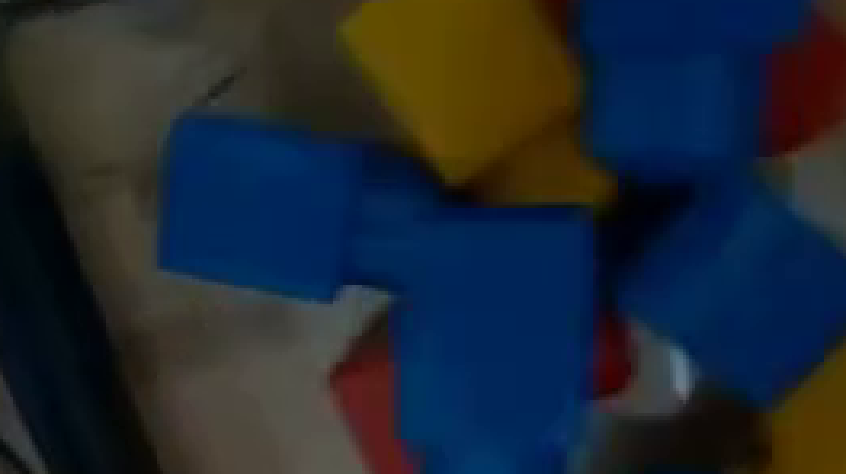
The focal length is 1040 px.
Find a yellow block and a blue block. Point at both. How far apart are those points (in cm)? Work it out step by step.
Yellow block: at (463, 56), depth ≈ 18.6 cm
Blue block: at (748, 289), depth ≈ 18.4 cm
Offset in the image plane ≈ 6.6 cm
Depth offset = 18.6 - 18.4 = 0.2 cm
Total distance = √(offset in the image plane² + depth offset²) = √(6.6² + 0.2²) = 6.6 cm
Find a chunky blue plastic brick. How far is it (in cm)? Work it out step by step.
Position in the image: (293, 209)
Edge pixels: (164, 186), (406, 235)
Size in the image = √((406 - 164)² + (235 - 186)²) = 247 px
Actual size ≈ 4.6 cm
Depth = focal length · actual size / size in the image = 1040 · 4.6 / 247 = 19.4 cm
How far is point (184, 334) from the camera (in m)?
0.251
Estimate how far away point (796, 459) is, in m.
0.180
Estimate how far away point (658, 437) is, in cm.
23.0
